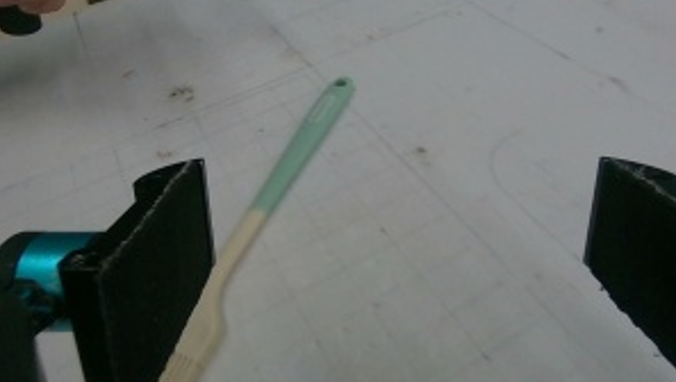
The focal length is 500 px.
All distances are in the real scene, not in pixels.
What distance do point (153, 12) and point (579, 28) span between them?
31.9 centimetres

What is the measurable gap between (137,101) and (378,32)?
0.163 m

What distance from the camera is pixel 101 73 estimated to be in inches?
13.36

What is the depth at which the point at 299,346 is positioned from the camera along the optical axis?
0.185m

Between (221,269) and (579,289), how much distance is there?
0.470ft

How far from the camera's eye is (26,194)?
0.263 m

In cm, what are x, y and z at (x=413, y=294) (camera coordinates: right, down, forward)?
(2.9, 4.0, 19.4)

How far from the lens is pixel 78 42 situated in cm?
37.7

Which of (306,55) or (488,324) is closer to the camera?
(488,324)

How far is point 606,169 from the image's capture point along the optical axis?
0.305 feet

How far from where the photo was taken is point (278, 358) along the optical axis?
183 mm

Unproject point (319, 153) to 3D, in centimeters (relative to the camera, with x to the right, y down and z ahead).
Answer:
(-0.9, -2.0, 25.7)

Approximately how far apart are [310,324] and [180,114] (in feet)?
0.538

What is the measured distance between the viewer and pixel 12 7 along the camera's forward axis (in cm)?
29.0

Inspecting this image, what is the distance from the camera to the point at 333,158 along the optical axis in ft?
0.829

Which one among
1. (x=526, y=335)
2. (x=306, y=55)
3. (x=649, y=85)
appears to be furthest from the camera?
(x=306, y=55)

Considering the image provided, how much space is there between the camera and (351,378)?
6.88 inches

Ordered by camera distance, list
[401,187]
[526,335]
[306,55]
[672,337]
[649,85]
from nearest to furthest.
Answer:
[672,337], [526,335], [401,187], [649,85], [306,55]

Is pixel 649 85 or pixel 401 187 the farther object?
pixel 649 85

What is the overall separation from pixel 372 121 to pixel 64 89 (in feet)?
0.701

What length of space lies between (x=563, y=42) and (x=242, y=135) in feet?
0.663

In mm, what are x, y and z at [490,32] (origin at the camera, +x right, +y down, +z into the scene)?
(99, -103, 313)

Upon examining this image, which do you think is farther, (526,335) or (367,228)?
(367,228)
